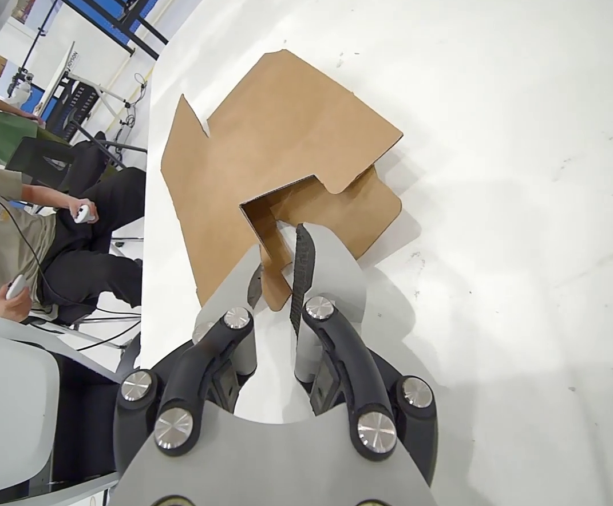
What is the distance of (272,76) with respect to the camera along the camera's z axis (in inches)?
6.38

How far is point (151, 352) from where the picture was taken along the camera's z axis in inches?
8.14

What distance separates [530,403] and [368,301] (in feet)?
0.209

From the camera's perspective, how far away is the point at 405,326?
114 mm

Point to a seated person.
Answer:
[4, 233]

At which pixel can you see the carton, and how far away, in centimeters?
(279, 136), 14.6 centimeters

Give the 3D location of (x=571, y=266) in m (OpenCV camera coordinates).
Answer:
(0.086, 0.005, 0.089)

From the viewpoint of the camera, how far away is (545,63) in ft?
0.356

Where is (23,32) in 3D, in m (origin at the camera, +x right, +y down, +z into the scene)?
(-3.154, -2.468, 2.478)

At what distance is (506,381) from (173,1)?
13.843 feet

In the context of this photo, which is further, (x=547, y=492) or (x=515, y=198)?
(x=515, y=198)

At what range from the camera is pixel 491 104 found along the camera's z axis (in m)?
0.117

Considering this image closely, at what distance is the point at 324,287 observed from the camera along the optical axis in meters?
0.099

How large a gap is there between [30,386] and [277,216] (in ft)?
1.157

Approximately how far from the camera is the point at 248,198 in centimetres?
14.7

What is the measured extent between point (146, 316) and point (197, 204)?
0.117 metres

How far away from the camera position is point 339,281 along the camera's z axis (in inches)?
3.92

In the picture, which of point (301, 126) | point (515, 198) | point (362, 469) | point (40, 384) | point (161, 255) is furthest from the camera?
point (40, 384)

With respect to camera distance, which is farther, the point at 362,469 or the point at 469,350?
the point at 469,350
